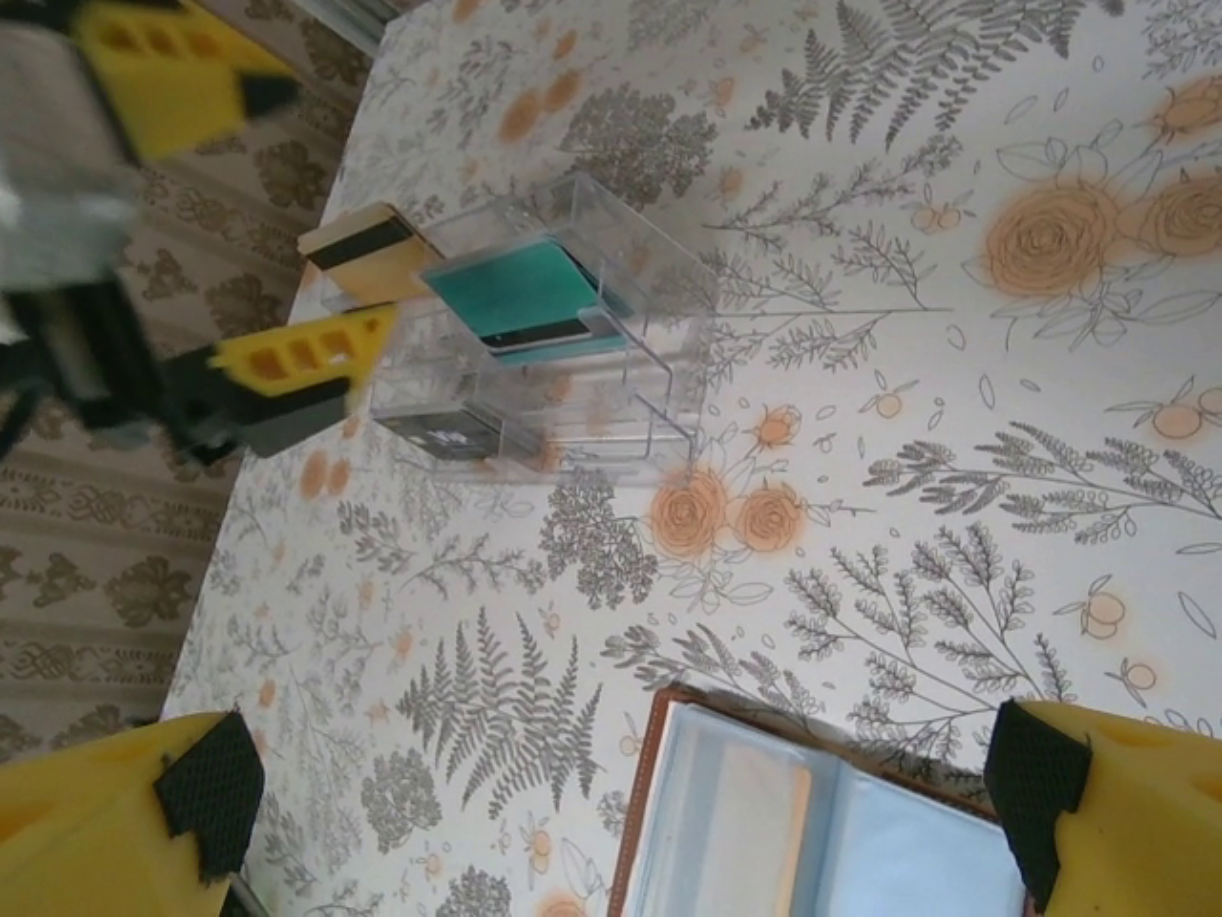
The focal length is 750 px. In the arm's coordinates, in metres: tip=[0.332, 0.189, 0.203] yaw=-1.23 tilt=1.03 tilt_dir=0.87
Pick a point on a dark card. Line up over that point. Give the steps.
Dark card: at (447, 436)
Where the gripper would land: (1021, 749)
Error right in the picture ~ -0.250 m
Error up in the picture ~ 0.171 m
Picture right, in the arm's axes = (cos(yaw), sin(yaw)) = (cos(-1.23), sin(-1.23)) = (0.334, -0.942)
Picture up, in the arm's axes = (-sin(yaw), cos(yaw)) = (0.942, 0.334)
Move = error right * picture right + error up * picture up = -0.250 * (0.334, -0.942) + 0.171 * (0.942, 0.334) = (0.078, 0.293) m
Target = tip + move = (0.332, 0.189) + (0.078, 0.293) = (0.410, 0.482) m
Distance to move = sqrt(0.078**2 + 0.293**2) = 0.303 m
Lined up before moving (within 0.02 m)? 0.303 >= 0.02, so no
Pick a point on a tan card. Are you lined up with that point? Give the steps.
Tan card: at (359, 241)
Where the gripper would land: (1021, 749)
Error right in the picture ~ -0.222 m
Error up in the picture ~ 0.240 m
Picture right, in the arm's axes = (cos(yaw), sin(yaw)) = (cos(-1.23), sin(-1.23)) = (0.334, -0.942)
Picture up, in the arm's axes = (-sin(yaw), cos(yaw)) = (0.942, 0.334)
Move = error right * picture right + error up * picture up = -0.222 * (0.334, -0.942) + 0.240 * (0.942, 0.334) = (0.152, 0.289) m
Target = tip + move = (0.332, 0.189) + (0.152, 0.289) = (0.484, 0.478) m
Distance to move = sqrt(0.152**2 + 0.289**2) = 0.327 m
Lined up (within 0.02 m)? 0.327 >= 0.02, so no
